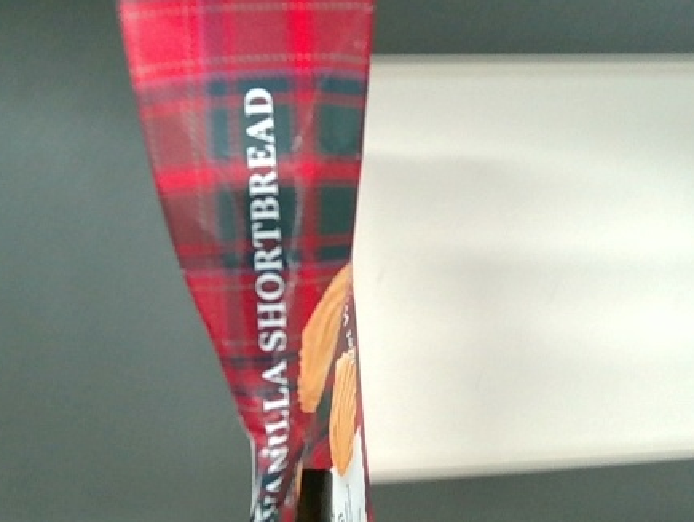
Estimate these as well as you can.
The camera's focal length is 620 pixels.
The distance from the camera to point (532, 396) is 0.419m.
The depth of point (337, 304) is 0.112m.
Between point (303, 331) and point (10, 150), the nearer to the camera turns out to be point (303, 331).
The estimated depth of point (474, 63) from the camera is 0.386m.
